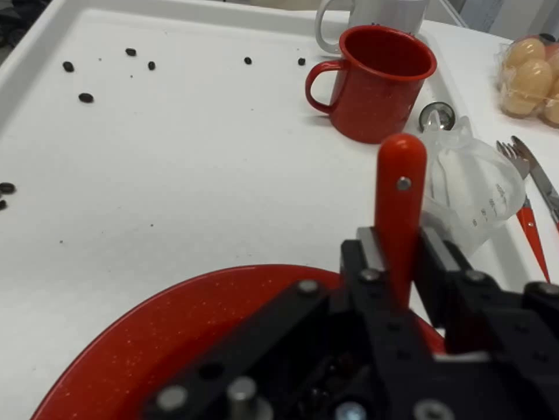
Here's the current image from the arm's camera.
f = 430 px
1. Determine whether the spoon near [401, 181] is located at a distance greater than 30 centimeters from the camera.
no
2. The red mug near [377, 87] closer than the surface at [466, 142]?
no
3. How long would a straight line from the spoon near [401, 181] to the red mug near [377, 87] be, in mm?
236 millimeters
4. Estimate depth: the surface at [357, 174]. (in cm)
38.2 centimeters
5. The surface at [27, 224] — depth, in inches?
12.6 inches
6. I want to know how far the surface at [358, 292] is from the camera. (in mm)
120 millimeters
